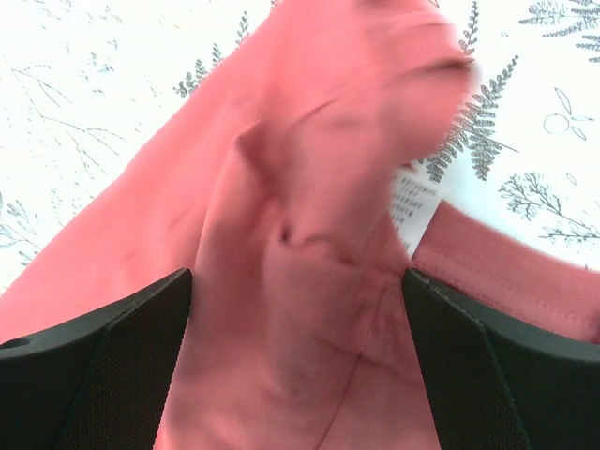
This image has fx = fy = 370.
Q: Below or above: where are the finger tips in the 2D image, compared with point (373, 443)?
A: above
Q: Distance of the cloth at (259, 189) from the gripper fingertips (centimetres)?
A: 3.9
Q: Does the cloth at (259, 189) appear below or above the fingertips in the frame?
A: above
